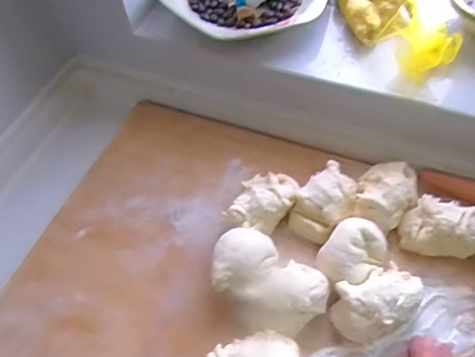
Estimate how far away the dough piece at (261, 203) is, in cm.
48.4
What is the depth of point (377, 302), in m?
0.393
